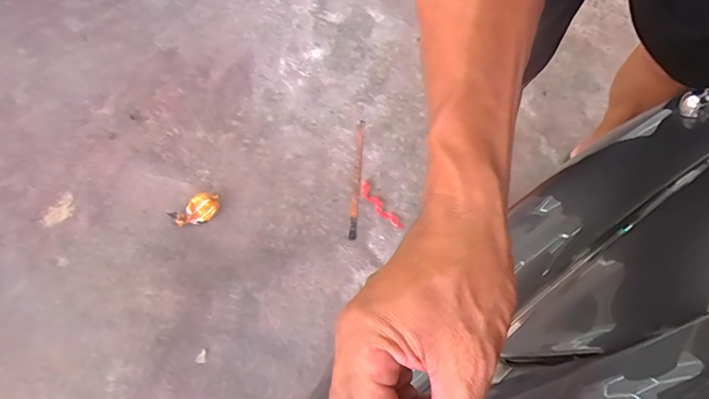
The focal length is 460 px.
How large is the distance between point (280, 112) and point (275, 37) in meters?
0.28

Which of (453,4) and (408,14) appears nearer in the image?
(453,4)

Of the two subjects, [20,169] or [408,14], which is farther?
[408,14]

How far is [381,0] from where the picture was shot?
134.0 cm

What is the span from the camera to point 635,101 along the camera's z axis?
0.77 m

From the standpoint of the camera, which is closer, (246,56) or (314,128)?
(314,128)

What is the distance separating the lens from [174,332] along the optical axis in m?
0.89

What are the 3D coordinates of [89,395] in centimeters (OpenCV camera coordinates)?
(-49.4, 36.6, 85.5)

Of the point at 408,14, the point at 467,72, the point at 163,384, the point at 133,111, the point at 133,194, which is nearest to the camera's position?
the point at 467,72

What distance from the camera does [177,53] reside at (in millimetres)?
1247

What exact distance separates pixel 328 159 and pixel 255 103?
247 mm

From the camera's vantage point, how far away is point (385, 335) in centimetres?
21.0

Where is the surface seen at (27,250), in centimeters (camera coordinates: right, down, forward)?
(-69.8, 10.9, 97.9)

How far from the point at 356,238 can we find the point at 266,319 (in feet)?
0.83

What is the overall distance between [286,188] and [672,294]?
80.9cm

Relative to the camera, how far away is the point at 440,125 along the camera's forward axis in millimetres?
245

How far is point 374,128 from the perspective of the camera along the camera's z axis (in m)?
1.12

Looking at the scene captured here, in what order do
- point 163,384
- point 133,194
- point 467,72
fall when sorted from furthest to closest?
point 133,194 → point 163,384 → point 467,72

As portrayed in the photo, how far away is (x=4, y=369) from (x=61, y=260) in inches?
8.74

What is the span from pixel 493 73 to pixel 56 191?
3.667ft

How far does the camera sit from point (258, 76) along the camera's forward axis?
119.6cm

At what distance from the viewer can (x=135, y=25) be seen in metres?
1.32

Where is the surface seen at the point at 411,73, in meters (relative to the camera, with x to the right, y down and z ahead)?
(0.150, -0.331, 1.199)
